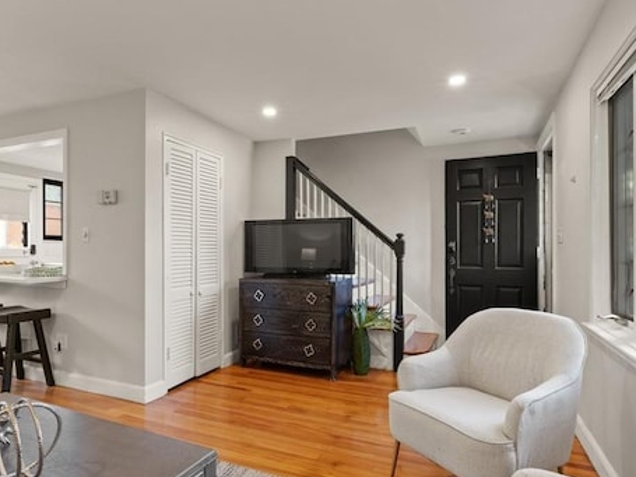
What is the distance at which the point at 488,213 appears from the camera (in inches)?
188

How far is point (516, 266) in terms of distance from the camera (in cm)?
462

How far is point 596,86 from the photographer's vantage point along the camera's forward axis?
237cm

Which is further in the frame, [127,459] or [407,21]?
[407,21]

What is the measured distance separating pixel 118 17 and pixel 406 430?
2402 mm

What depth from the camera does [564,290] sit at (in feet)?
10.6

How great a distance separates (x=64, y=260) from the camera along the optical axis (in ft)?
11.1

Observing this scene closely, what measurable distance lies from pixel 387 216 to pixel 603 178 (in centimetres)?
308

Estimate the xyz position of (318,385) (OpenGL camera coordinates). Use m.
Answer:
(-0.01, -1.24, -3.61)

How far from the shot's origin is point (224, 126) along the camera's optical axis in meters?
4.09

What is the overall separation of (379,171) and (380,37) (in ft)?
10.0

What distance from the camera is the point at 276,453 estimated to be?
7.70 ft

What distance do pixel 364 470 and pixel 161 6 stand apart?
2493 millimetres

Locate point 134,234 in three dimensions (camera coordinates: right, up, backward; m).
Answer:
(-1.36, 0.03, -3.13)

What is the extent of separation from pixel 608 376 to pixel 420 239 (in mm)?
3118

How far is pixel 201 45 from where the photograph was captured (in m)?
2.48

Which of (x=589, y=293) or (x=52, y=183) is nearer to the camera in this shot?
(x=589, y=293)

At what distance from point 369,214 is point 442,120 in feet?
5.62

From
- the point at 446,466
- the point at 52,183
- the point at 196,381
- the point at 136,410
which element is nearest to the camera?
the point at 446,466

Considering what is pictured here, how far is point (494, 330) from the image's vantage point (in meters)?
2.26

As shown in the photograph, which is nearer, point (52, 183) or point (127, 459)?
point (127, 459)

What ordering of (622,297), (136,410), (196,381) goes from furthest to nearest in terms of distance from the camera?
(196,381) → (136,410) → (622,297)

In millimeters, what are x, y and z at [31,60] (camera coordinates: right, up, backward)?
(-1772, 1095, -2609)
